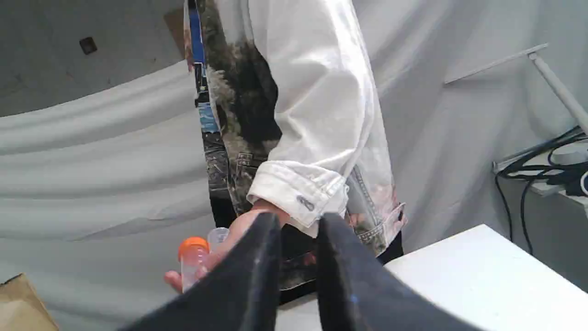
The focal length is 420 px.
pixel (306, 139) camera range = 48.2 centimetres.
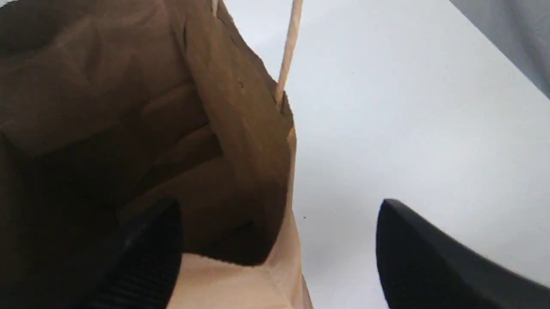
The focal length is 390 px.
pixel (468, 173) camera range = 39.4 centimetres.
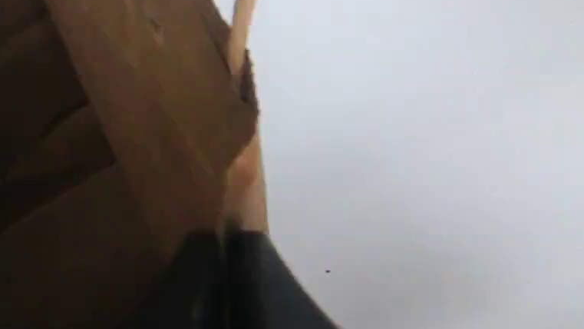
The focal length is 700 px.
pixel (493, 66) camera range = 38.4 centimetres.
